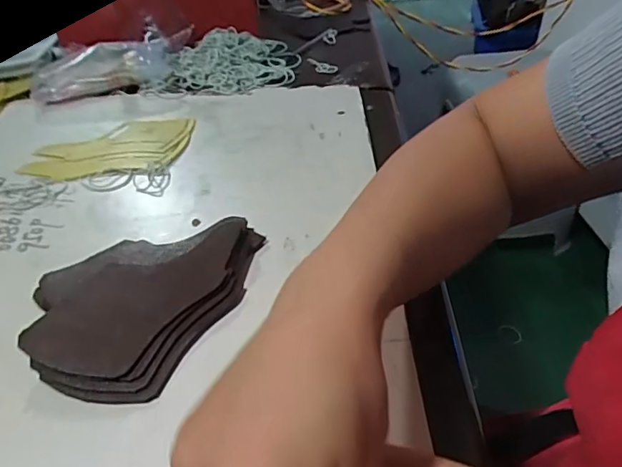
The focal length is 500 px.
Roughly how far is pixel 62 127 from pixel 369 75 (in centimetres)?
36.3

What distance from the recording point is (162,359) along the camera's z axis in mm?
295

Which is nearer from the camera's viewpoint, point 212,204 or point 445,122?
point 445,122

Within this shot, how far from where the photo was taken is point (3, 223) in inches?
16.41

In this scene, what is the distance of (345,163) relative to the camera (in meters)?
0.460

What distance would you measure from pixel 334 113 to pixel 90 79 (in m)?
0.304

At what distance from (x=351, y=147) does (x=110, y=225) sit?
0.741 feet

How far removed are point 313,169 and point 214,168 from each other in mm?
90

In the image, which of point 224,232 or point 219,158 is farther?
point 219,158

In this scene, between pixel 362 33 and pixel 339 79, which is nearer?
pixel 339 79

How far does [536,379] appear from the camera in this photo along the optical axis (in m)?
1.207

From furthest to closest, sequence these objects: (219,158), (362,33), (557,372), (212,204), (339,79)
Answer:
(557,372) > (362,33) > (339,79) > (219,158) > (212,204)

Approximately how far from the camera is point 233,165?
464mm

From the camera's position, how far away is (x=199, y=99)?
0.572 metres

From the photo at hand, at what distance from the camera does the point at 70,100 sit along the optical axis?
58.6 centimetres

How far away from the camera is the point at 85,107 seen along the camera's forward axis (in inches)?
22.49

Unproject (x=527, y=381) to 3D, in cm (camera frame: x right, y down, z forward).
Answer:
(52.6, 35.9, 121.2)

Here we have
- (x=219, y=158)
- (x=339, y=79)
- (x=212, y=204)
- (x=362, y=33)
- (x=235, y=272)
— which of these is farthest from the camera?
(x=362, y=33)

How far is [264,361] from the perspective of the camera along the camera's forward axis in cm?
17.9

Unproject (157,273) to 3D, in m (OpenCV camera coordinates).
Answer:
(-0.103, 0.027, 0.335)

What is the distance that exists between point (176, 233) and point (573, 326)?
1.142 metres

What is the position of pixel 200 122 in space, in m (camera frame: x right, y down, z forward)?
(-0.117, -0.117, 0.526)

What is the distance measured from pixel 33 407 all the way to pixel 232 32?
21.19 inches
